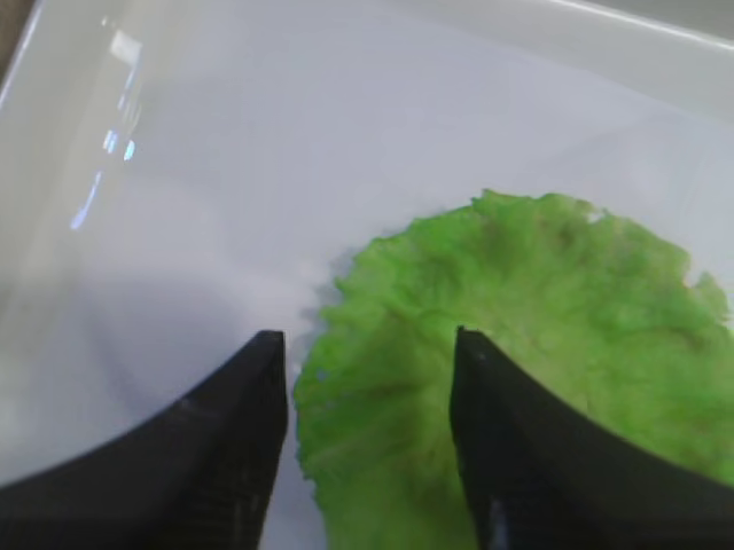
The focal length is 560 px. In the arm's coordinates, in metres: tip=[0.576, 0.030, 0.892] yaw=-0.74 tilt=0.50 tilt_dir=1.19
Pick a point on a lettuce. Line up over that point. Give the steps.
Lettuce: pixel (587, 303)
Going straight down, the gripper lands at: (388, 359)
Offset right in the picture ≈ 0.053 m
Offset up in the picture ≈ 0.016 m
Picture right, in the arm's axes = (cos(yaw), sin(yaw)) = (cos(-0.74), sin(-0.74)) = (0.738, -0.674)
Picture up, in the arm's axes = (-sin(yaw), cos(yaw)) = (0.674, 0.738)
Move = offset right × picture right + offset up × picture up = 0.053 × (0.738, -0.674) + 0.016 × (0.674, 0.738) = (0.050, -0.024) m
Target = tip + move = (0.576, 0.030) + (0.050, -0.024) = (0.626, 0.006) m
Length of the move = √(0.050² + (-0.024)²) = 0.055 m
Already lined up (within 0.02 m)? 0.055 ≥ 0.02, so no
